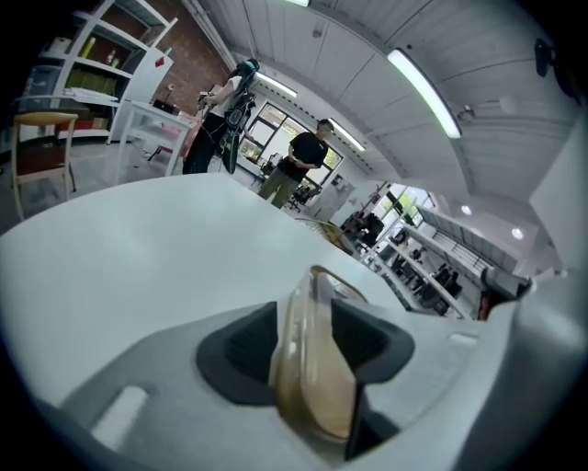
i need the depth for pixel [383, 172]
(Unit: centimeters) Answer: 412.6
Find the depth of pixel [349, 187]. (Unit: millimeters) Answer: 4434
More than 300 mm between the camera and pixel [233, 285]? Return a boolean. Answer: false
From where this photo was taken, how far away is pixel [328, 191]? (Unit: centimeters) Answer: 450.2
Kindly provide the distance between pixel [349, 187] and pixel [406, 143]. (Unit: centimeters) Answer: 235.1
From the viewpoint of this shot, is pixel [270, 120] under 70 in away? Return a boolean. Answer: false
